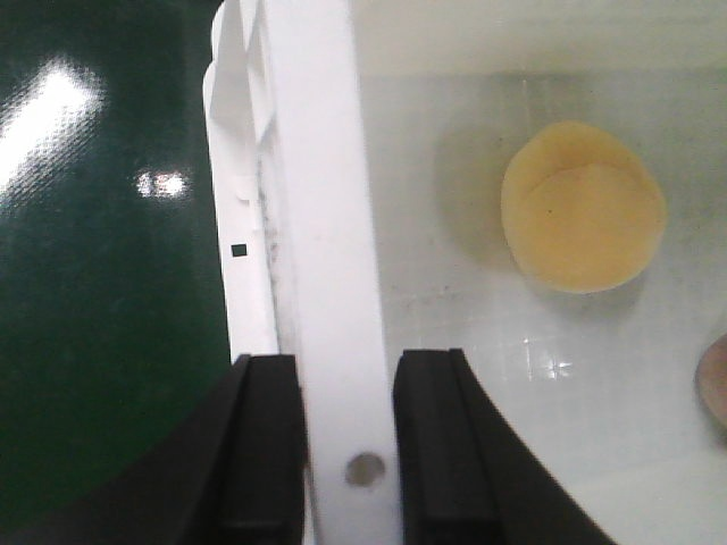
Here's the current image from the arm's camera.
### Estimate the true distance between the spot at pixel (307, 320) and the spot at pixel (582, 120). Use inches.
12.5

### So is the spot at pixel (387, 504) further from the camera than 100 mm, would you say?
No.

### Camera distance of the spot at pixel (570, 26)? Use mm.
287

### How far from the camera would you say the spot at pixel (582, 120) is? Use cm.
35.2

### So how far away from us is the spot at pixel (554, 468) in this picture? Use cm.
33.4

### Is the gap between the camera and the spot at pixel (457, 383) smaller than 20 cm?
Yes.

